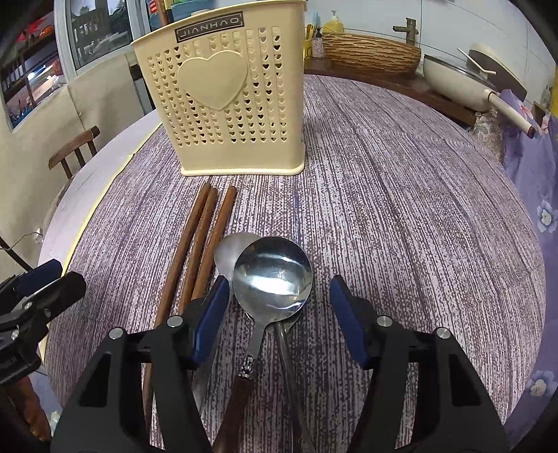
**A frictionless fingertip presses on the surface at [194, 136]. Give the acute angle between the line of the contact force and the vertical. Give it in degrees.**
87 deg

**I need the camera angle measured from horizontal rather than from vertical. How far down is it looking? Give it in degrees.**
52 deg

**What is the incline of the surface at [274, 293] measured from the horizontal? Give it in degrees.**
29 deg

